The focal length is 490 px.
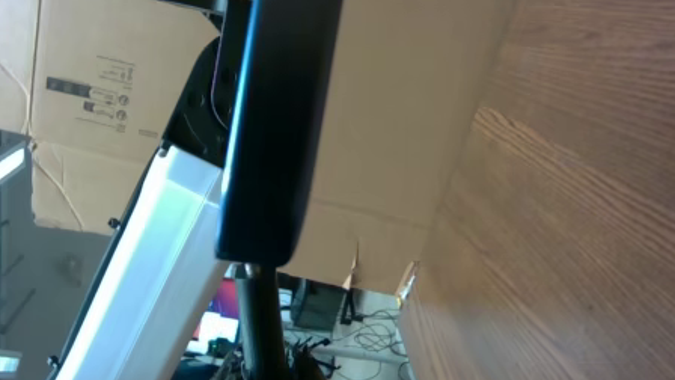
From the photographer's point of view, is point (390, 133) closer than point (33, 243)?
Yes

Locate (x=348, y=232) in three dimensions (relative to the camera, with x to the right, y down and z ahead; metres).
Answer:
(0.018, 0.076, 0.873)

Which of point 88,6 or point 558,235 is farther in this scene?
point 88,6

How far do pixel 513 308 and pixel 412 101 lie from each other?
13.95 inches

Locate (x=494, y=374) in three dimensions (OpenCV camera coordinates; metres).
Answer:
(0.182, 0.215, 0.588)

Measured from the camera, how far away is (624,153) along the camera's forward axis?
47.4cm

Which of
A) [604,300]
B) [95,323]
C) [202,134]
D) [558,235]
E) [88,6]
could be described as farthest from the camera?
[88,6]

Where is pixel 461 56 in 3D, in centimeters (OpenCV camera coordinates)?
(18.6, -20.2, 76.6)

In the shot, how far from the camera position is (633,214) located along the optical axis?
44.6cm

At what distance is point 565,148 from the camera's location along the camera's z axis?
0.56 metres

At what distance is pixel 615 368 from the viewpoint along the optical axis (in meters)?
0.43

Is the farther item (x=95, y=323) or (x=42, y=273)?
(x=42, y=273)

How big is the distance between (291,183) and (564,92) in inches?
23.24

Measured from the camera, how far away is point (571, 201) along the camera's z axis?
526 millimetres

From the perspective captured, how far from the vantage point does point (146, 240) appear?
22.9 cm

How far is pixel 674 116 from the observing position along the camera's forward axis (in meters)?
0.43

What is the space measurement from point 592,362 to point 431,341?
0.33 meters

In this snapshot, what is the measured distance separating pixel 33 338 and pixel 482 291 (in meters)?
5.34

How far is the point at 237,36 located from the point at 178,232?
0.10 m

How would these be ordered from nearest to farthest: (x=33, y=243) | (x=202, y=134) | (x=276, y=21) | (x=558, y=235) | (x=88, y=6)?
(x=276, y=21) < (x=202, y=134) < (x=558, y=235) < (x=88, y=6) < (x=33, y=243)

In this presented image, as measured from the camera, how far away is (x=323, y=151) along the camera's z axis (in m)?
0.82

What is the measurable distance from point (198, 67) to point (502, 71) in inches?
24.16

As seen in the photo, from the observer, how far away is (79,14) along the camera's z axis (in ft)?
2.27
